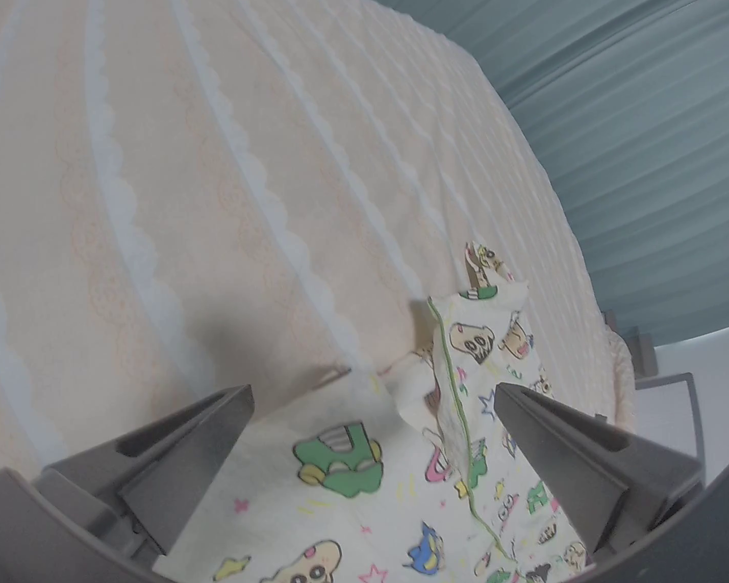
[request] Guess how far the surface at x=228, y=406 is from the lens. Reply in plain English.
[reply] The surface at x=228, y=406 appears at a camera distance of 0.080 m.
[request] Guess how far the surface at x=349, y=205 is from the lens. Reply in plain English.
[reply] The surface at x=349, y=205 appears at a camera distance of 0.185 m.
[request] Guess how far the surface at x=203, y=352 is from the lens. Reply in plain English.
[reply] The surface at x=203, y=352 appears at a camera distance of 0.110 m.
